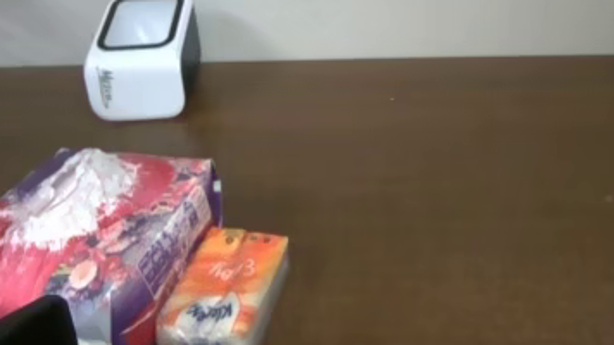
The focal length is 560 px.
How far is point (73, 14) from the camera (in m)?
0.636
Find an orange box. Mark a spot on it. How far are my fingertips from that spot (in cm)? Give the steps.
Where the fingertips would meet: at (347, 329), depth ≈ 9.5 cm
Orange box: at (213, 318), depth ≈ 28.6 cm
Forward = object depth - fingertip depth = 28.6 - 9.5 = 19.1 cm
Right of the fingertips ≈ -6.9 cm
Down from the fingertips ≈ 6.5 cm
Total distance = √(forward² + right² + down²) = √(19.1² + (-6.9)² + 6.5²) = 21.3 cm
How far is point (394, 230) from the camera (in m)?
0.374
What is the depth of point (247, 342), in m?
0.281
